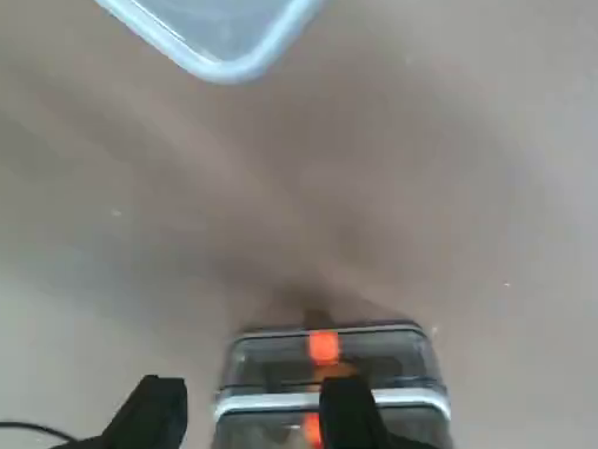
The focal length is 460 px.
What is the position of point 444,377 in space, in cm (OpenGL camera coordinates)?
(9.9, -10.4, -30.6)

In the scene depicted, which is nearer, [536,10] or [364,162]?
[536,10]

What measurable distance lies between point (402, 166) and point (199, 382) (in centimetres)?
21.1

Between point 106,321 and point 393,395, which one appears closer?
point 393,395

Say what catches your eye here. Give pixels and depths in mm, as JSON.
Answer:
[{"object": "three-layer storage box", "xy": [279, 441], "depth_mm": 230}]

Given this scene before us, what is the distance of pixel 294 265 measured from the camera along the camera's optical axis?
26.6 centimetres

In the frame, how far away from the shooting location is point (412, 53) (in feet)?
0.67

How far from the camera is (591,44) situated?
198 millimetres

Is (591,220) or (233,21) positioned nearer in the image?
(233,21)

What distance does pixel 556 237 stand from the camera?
0.809ft

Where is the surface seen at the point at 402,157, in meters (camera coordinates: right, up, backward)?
(0.051, 0.033, -0.228)

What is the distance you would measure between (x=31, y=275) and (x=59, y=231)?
44 mm

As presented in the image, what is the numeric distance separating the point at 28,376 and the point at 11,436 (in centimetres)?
9.3

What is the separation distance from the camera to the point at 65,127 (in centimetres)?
23.0

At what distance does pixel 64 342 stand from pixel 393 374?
0.23 metres

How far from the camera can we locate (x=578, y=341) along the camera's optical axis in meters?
0.28

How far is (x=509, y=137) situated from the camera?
220 millimetres

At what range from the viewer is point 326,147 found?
0.749 feet
